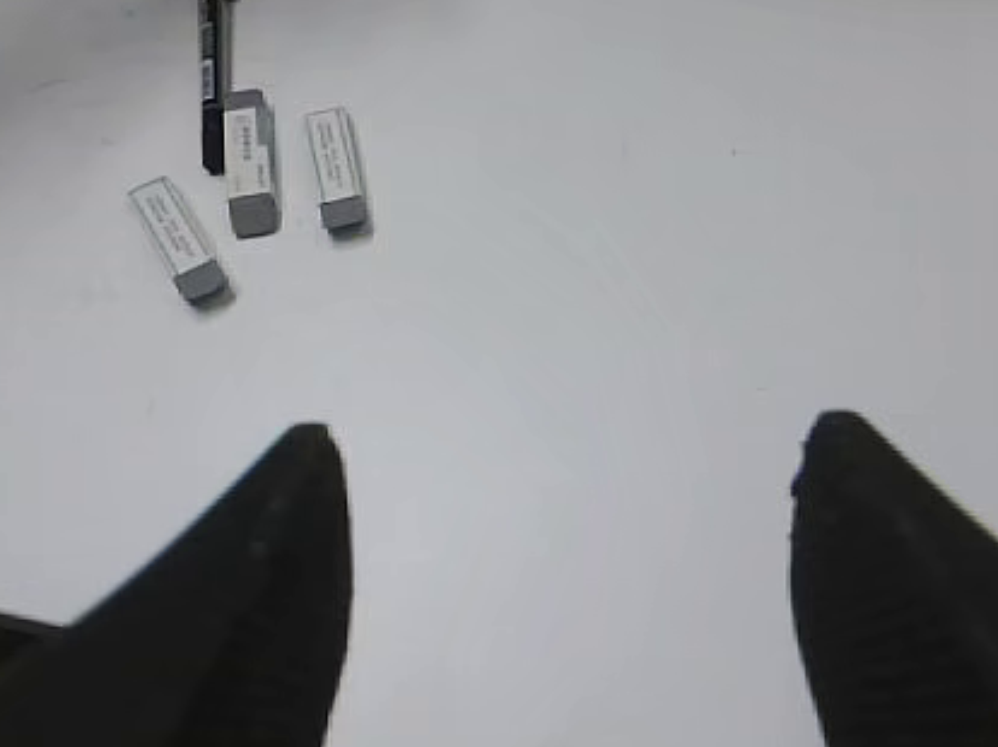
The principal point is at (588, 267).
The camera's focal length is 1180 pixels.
from the fingertips to the eraser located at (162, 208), what's the x, y, z offset in mm? axes are x right, y down, z forward.
(-148, -46, 296)
